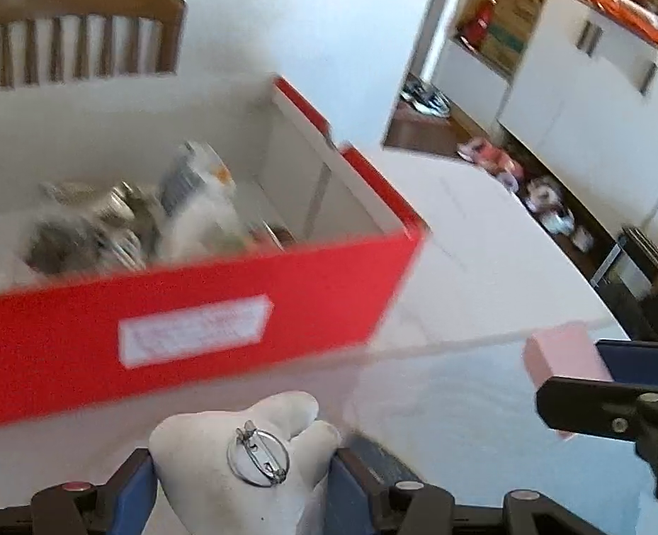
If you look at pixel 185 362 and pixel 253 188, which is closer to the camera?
pixel 185 362

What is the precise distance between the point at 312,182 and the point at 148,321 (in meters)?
0.202

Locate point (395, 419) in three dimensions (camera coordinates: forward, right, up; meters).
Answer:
(0.342, 0.046, -0.099)

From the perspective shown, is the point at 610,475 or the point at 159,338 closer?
the point at 159,338

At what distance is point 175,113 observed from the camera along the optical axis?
0.409m

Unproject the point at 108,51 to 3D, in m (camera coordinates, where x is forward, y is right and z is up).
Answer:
(0.992, -0.445, 0.473)

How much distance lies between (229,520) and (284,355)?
210 millimetres

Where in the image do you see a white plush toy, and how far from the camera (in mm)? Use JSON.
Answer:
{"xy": [241, 500], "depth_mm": 130}

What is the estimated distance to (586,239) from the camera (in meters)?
2.204

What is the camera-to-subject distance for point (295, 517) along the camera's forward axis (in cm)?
13.8

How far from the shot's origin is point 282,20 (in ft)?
3.668

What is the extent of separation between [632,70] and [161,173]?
2155mm

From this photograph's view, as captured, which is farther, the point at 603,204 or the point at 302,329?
the point at 603,204

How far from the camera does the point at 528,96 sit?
2.419 m

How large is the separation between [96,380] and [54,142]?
209 millimetres

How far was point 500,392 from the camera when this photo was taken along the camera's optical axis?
39.0 cm

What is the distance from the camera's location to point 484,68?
8.754 feet

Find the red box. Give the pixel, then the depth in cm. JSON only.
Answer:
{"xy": [149, 323], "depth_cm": 25.0}

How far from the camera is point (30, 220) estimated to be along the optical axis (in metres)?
0.378
